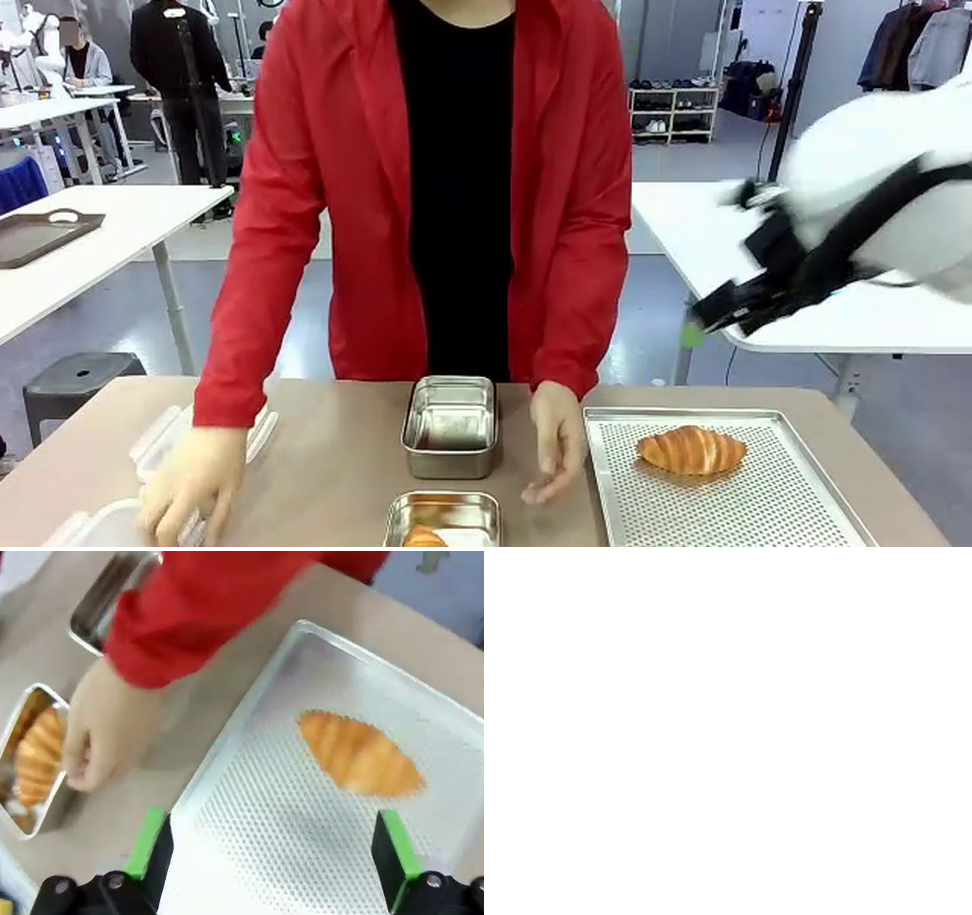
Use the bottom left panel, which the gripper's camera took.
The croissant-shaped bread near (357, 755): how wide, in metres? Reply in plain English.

Edge to edge, the croissant-shaped bread near (357, 755) spans 0.067 metres.

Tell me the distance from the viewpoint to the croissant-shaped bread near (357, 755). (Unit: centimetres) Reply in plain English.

Along the camera's viewing axis, the croissant-shaped bread near (357, 755) is 33.3 centimetres out.

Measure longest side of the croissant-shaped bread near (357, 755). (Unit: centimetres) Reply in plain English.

The maximum extent of the croissant-shaped bread near (357, 755) is roughly 13.6 centimetres.

